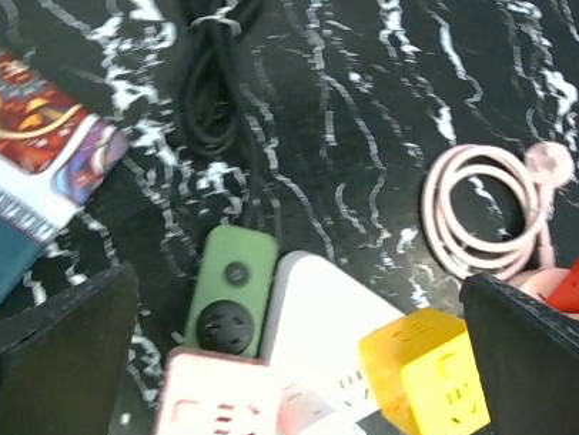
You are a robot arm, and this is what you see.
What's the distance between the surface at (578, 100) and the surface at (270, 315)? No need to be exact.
Approximately 34 cm
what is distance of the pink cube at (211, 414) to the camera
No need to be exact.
Approximately 29 cm
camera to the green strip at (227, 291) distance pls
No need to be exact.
Approximately 36 cm
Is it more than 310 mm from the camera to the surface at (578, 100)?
Yes
